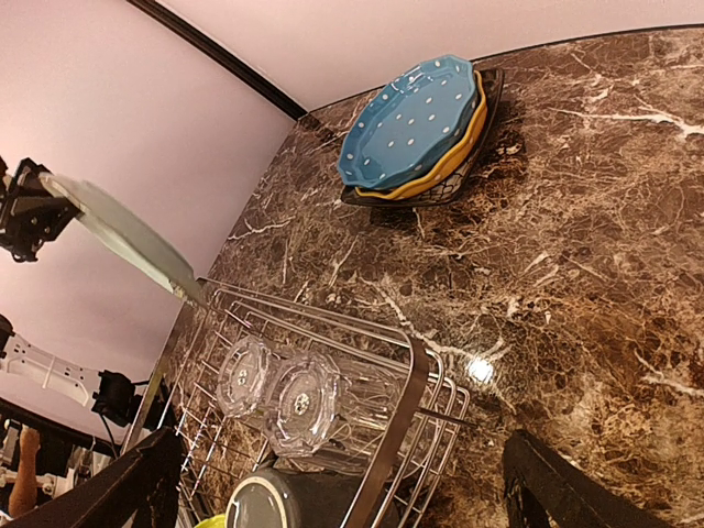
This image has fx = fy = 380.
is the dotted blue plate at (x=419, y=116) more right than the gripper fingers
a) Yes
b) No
a
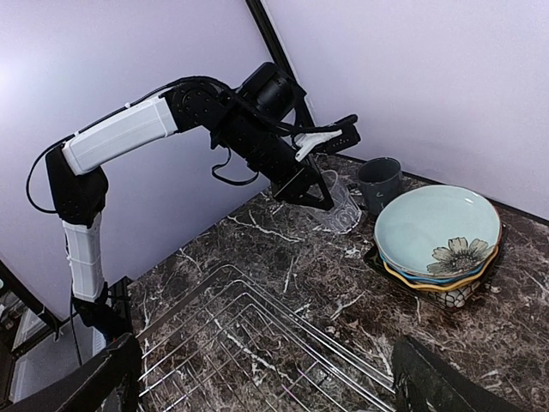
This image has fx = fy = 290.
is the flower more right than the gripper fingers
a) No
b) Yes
b
